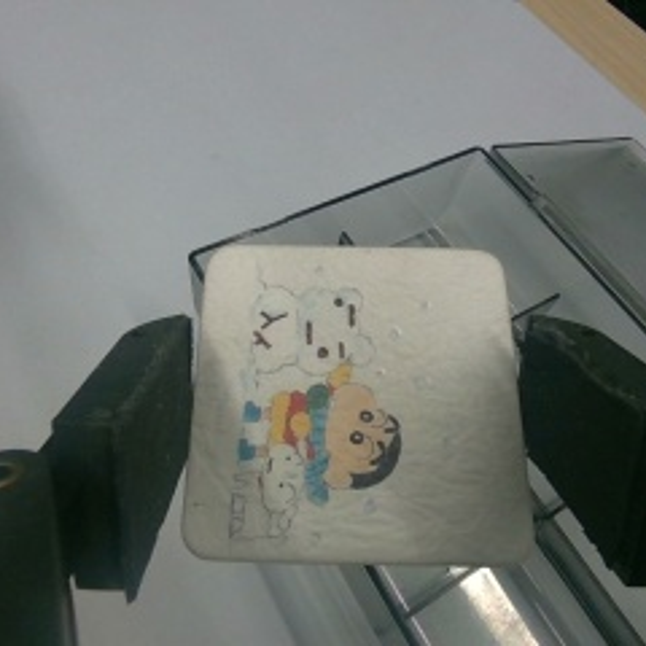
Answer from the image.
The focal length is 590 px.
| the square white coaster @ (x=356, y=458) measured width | 49 millimeters |
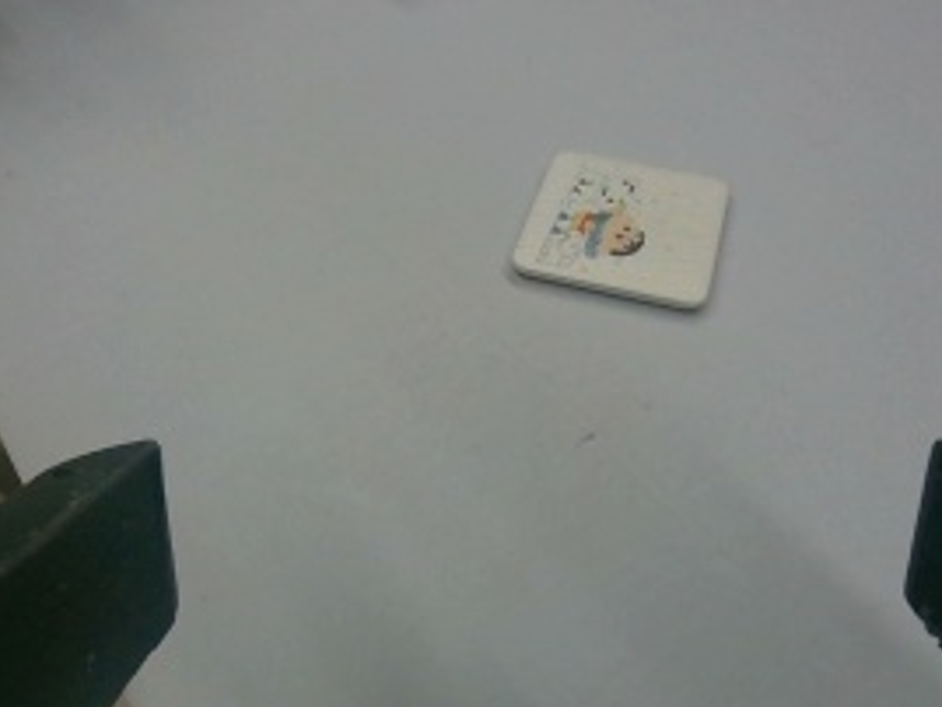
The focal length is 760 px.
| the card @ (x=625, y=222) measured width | 56 millimeters |
